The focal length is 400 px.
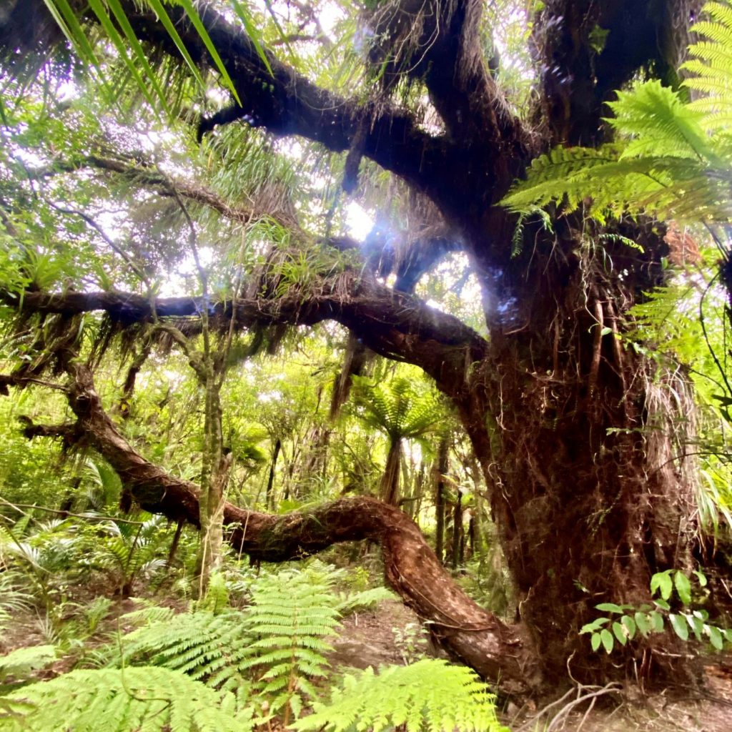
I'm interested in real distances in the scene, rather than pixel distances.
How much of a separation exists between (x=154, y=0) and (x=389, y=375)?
5511mm

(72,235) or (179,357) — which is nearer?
(72,235)

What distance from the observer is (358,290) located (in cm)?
333

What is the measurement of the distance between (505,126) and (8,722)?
3.32 m

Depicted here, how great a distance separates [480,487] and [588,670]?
6.45ft

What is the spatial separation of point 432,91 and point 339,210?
1592 mm

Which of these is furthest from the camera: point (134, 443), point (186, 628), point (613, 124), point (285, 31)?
point (134, 443)

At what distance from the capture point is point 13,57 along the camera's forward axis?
1.92 metres

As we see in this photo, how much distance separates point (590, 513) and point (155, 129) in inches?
169

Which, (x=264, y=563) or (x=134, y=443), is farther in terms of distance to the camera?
(x=134, y=443)

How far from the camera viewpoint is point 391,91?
2.32m

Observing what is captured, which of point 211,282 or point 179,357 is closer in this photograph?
point 211,282

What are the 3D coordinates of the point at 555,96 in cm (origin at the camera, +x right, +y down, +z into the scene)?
(109, -155, 230)

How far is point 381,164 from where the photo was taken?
2533 millimetres

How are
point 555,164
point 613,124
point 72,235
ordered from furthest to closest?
point 72,235 → point 555,164 → point 613,124

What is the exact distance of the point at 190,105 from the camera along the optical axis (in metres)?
2.85

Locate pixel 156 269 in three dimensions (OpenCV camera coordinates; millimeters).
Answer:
(-2208, -1020, 4219)

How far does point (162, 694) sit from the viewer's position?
1338mm

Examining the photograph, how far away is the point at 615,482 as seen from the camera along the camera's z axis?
6.23ft

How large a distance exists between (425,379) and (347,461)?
103 inches

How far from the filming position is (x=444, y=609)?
89.5 inches

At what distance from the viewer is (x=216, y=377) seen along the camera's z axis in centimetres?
296

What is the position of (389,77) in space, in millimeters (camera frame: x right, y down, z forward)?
(132, -1637, 2275)
